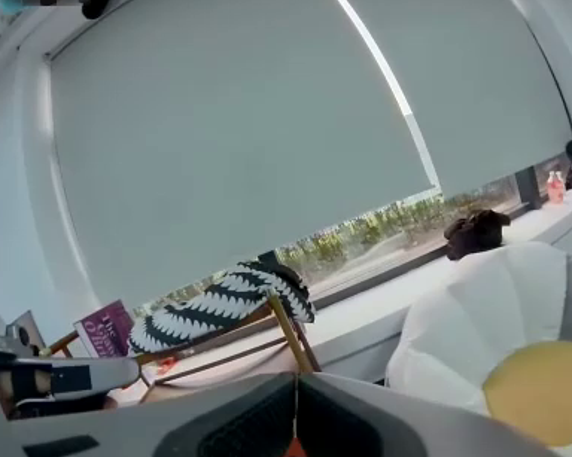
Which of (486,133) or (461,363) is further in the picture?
(486,133)

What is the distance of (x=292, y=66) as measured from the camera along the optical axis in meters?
0.919

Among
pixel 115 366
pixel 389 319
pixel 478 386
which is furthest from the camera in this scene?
pixel 389 319

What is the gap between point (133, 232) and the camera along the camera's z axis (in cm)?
93.9

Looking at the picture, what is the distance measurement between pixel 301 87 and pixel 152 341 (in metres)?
1.058

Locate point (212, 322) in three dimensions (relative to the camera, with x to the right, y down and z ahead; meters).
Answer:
(-0.151, 0.186, 0.416)

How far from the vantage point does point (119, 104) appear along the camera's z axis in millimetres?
935

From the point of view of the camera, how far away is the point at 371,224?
1.128 meters

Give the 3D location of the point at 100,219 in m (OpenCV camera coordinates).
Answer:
(-0.911, -0.072, 0.944)

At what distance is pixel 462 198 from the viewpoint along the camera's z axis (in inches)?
43.53

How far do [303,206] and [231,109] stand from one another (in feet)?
1.712

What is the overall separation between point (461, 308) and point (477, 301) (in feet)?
0.208

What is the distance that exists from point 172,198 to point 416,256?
3.899 feet

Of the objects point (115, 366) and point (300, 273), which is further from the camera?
point (300, 273)

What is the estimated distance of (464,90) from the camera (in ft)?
2.979

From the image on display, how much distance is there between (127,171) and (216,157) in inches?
17.57

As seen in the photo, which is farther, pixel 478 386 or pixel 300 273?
pixel 300 273

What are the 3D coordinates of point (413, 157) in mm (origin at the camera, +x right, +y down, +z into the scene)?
(562, -334, 917)

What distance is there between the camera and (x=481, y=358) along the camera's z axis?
1.525ft

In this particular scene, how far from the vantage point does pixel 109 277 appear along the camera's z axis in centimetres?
94.5

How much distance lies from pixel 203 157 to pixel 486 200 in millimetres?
1589

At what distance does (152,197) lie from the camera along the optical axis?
93.6 centimetres

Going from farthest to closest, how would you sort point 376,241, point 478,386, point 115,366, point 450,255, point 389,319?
point 376,241
point 450,255
point 389,319
point 478,386
point 115,366
